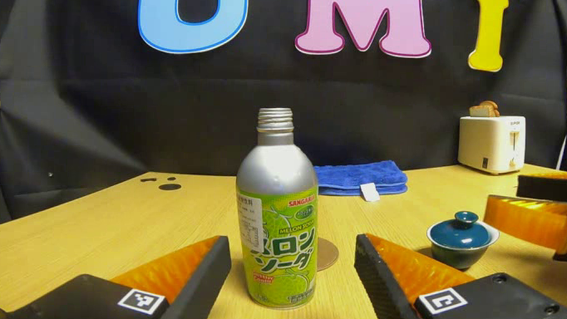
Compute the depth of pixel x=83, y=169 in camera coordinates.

about 59.6 centimetres

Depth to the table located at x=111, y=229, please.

about 34.1 centimetres

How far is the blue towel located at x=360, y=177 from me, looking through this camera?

about 55.9 centimetres

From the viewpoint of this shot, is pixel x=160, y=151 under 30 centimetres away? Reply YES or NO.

NO

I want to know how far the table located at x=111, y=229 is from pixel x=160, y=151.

about 32.1 centimetres

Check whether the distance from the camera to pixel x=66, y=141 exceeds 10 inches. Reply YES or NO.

YES

